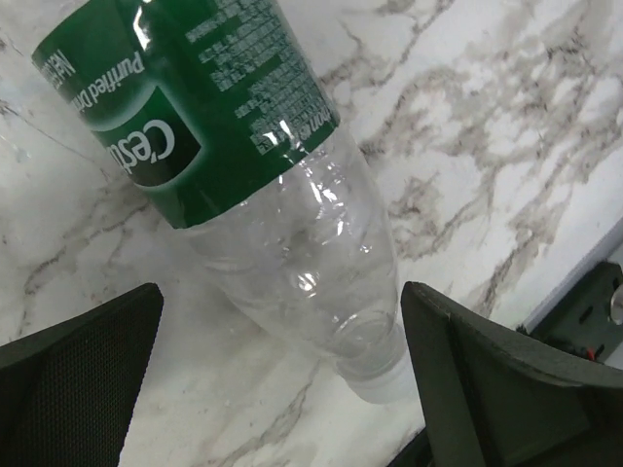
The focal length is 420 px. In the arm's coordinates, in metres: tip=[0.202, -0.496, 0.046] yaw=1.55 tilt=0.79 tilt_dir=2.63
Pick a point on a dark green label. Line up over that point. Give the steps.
Dark green label: pixel (180, 73)
Going straight down, the gripper lands at: (248, 268)
Error right in the picture ≈ -0.035 m
Error up in the picture ≈ 0.066 m
Picture right, in the arm's axes = (cos(yaw), sin(yaw)) = (cos(1.55), sin(1.55)) = (0.021, 1.000)
Picture up, in the arm's axes = (-sin(yaw), cos(yaw)) = (-1.000, 0.021)
Move = error right × picture right + error up × picture up = -0.035 × (0.021, 1.000) + 0.066 × (-1.000, 0.021) = (-0.067, -0.034) m
Goal = tip + move = (0.202, -0.496) + (-0.067, -0.034) = (0.135, -0.530) m
Distance to move = √((-0.067)² + (-0.034)²) = 0.075 m
Already lined up (within 0.02 m)? 0.075 ≥ 0.02, so no
